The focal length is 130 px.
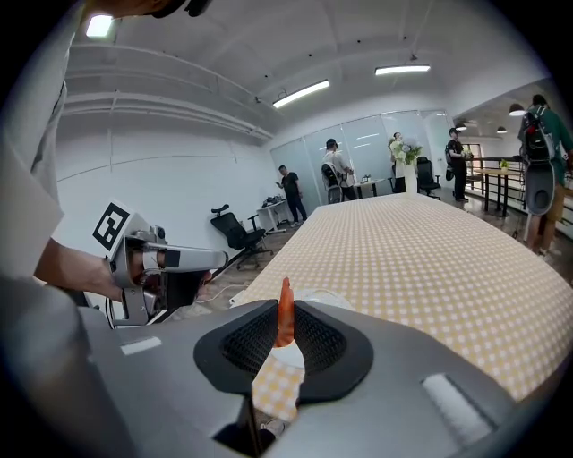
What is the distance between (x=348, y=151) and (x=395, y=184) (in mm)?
1428

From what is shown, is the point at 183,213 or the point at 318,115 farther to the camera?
the point at 318,115

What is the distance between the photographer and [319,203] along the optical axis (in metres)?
3.883

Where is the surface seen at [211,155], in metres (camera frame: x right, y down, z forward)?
(-1.511, -1.538, 2.325)

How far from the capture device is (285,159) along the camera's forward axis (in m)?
3.764

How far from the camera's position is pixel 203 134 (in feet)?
7.058

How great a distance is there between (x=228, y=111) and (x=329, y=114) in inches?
101.62

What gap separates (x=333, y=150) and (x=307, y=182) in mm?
1577

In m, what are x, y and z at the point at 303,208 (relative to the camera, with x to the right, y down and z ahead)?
(0.435, -0.589, 3.530)

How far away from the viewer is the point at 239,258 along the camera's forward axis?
267.5cm

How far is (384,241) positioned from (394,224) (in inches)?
5.55

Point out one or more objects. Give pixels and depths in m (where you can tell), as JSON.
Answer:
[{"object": "shrimp", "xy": [285, 312]}, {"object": "plate", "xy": [324, 298], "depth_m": 0.241}]

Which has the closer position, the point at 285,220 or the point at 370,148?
the point at 370,148

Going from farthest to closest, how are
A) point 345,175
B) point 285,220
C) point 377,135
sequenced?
1. point 285,220
2. point 377,135
3. point 345,175

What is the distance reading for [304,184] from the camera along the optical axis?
151.24 inches

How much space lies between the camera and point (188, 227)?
1863 millimetres

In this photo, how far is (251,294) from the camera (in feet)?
1.062

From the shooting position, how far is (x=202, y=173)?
2.143m
